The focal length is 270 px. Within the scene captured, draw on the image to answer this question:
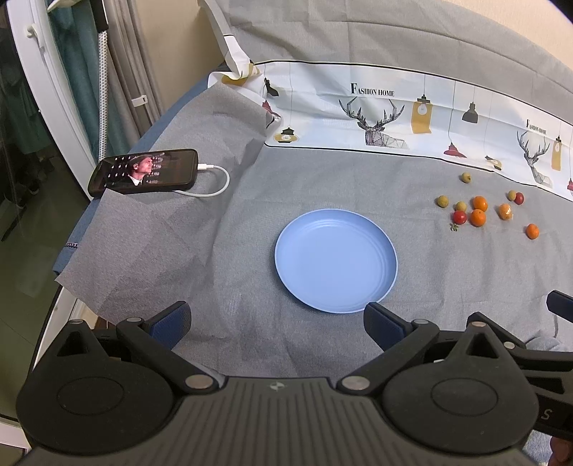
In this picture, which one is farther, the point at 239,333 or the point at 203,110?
the point at 203,110

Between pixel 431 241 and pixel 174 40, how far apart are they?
1031mm

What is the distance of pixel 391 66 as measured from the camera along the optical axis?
1.800 feet

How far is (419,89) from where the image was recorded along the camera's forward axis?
571 mm

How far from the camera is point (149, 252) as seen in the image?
0.268m

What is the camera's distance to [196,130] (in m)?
0.408

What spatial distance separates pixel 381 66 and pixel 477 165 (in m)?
0.379

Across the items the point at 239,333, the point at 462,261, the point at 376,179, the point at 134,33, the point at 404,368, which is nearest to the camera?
the point at 404,368

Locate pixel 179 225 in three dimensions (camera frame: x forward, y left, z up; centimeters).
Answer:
(31.5, 12.3, 1.7)

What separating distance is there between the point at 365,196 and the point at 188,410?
0.528 m

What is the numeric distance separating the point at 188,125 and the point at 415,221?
0.460 meters

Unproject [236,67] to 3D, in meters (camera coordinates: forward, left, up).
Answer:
(0.470, 0.089, 0.361)

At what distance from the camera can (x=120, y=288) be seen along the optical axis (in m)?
0.235

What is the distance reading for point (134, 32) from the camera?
0.630 meters

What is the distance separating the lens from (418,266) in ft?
1.366

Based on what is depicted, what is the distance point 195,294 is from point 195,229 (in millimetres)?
86

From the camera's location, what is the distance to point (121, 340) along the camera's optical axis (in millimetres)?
79

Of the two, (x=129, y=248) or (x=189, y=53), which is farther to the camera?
(x=189, y=53)

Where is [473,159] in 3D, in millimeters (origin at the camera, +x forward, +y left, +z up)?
(591, -561, 232)

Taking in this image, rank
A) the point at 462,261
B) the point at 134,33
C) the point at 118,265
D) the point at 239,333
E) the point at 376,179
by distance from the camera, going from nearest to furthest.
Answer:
the point at 118,265
the point at 239,333
the point at 462,261
the point at 376,179
the point at 134,33

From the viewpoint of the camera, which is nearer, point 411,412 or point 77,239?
point 411,412

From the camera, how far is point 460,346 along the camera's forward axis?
0.223ft

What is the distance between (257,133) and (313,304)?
13.99 inches
